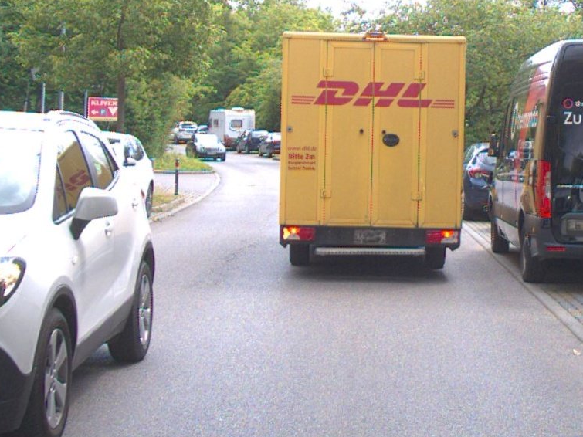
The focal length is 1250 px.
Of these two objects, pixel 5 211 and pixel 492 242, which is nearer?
pixel 5 211

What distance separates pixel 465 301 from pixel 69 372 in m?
6.44

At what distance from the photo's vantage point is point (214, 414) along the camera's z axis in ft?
23.7

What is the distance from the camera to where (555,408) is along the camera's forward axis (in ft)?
24.3

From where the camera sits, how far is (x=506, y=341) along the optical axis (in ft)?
32.6

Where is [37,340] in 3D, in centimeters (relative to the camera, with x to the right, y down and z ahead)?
(-120, 55, 612)

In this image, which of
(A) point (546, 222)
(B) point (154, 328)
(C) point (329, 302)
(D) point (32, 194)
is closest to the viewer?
(D) point (32, 194)

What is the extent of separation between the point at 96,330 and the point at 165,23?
18.8 m

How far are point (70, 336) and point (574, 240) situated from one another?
7378 mm

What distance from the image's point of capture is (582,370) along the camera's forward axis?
8681mm

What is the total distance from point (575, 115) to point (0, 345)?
8.12m

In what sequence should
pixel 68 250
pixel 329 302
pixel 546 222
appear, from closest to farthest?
1. pixel 68 250
2. pixel 329 302
3. pixel 546 222

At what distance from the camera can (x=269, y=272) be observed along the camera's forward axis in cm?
1479

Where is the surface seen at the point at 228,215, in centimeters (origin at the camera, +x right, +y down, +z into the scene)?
(-122, -6, 2500)

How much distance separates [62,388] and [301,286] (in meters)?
7.36

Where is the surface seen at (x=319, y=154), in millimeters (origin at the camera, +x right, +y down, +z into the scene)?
(305, -681, 13777)

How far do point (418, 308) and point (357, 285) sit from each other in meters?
1.92

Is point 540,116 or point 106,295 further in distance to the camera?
point 540,116

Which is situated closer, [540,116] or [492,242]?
[540,116]

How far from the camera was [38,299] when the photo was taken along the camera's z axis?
20.3ft

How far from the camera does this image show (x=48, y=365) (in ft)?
20.2

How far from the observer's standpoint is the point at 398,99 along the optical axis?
45.0 feet

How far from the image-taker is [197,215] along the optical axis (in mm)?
25043
